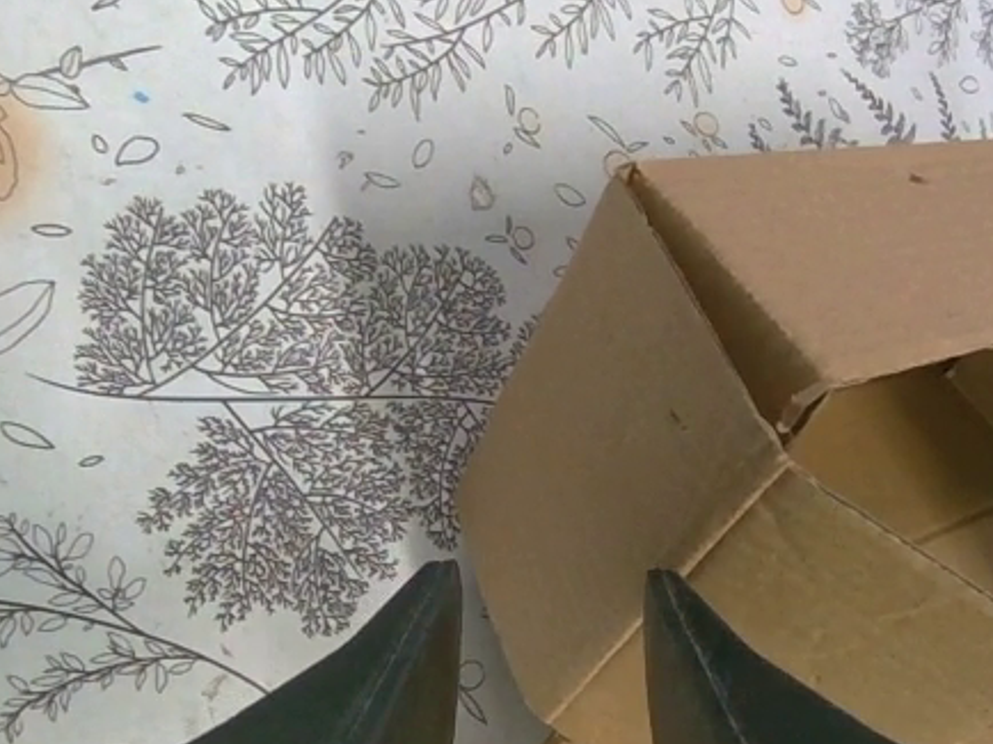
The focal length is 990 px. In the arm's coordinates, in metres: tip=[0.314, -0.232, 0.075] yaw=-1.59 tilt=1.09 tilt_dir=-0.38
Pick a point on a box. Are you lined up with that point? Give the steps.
Box: pixel (785, 424)
Where the gripper would land if lowered vertically: (380, 581)
Offset right in the image ~ 0.014 m
Offset up in the image ~ 0.021 m
Image right, in the arm's axes = (cos(yaw), sin(yaw)) = (cos(-1.59), sin(-1.59)) = (-0.019, -1.000)
Image up, in the arm's axes = (-sin(yaw), cos(yaw)) = (1.000, -0.019)
Move = offset right * image right + offset up * image up = 0.014 * (-0.019, -1.000) + 0.021 * (1.000, -0.019) = (0.021, -0.014) m
New position = tip + move = (0.314, -0.232) + (0.021, -0.014) = (0.335, -0.246) m
Distance to move = sqrt(0.021**2 + (-0.014)**2) = 0.025 m
Lined up (within 0.02 m)? 0.025 >= 0.02, so no
